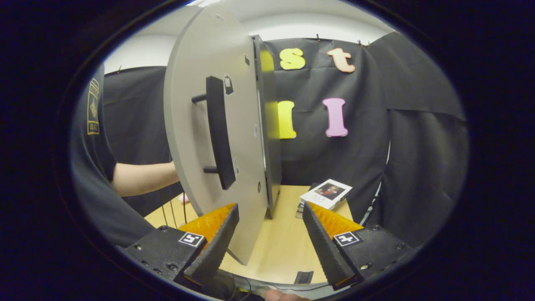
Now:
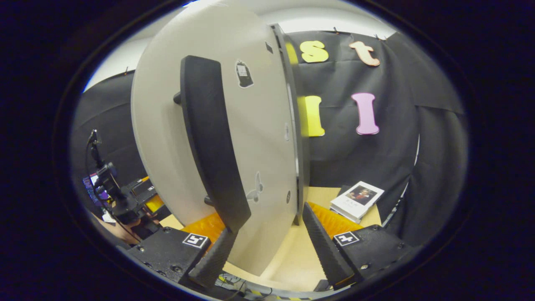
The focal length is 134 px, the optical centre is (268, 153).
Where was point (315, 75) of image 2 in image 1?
[290, 81]
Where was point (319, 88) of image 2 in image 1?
[293, 94]
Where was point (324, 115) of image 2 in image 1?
[296, 119]
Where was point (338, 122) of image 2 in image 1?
[309, 125]
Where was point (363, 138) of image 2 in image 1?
[332, 140]
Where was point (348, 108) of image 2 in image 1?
[319, 112]
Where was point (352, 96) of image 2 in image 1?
[323, 101]
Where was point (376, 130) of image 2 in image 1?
[345, 133]
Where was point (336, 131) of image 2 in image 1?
[307, 134]
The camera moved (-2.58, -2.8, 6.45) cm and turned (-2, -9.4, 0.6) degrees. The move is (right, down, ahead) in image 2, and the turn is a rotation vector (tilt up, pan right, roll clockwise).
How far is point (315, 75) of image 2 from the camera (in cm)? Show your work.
Match in image 1: (290, 81)
Lens distortion: too large to triangulate
Depth by eye: about 65.4 cm
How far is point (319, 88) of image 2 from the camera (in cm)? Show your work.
Match in image 1: (293, 94)
Lens distortion: too large to triangulate
Depth by eye: about 67.9 cm
